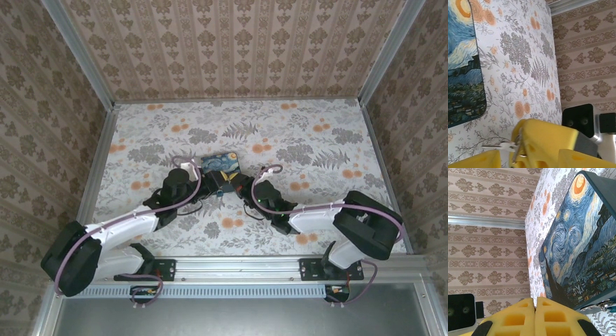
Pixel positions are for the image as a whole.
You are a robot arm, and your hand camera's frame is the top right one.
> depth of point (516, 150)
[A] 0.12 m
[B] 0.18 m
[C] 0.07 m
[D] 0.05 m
[A]
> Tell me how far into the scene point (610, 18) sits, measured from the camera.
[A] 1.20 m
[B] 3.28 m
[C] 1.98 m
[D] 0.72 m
[D]
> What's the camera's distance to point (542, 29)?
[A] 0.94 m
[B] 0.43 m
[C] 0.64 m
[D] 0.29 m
[C]
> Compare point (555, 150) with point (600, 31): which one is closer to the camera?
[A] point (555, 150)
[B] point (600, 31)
[A]
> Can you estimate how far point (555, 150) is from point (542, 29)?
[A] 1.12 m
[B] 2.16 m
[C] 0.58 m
[C]
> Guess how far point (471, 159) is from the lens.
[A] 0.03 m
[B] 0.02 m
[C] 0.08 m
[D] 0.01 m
[C]
